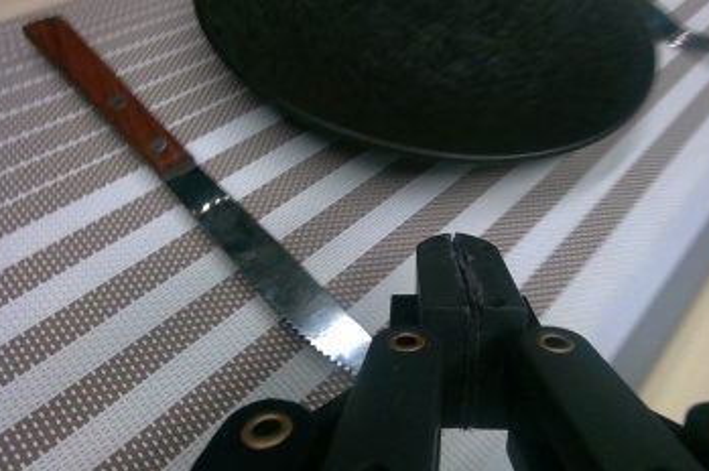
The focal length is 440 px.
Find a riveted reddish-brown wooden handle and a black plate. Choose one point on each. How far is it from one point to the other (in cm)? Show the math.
Riveted reddish-brown wooden handle: pixel (51, 33), depth ≈ 17.2 cm
Black plate: pixel (466, 80), depth ≈ 19.1 cm
Gap across the image ≈ 16.5 cm
Depth gap = 19.1 − 17.2 = 1.9 cm
Straight-line distance = √(gap across the image² + depth gap²) = √(16.5² + 1.9²) = 16.6 cm
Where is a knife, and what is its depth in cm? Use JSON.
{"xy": [287, 287], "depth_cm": 13.7}
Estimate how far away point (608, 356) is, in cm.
14.1
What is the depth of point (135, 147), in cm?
15.4
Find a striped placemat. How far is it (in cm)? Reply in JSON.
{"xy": [137, 344], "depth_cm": 12.4}
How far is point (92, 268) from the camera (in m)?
0.134
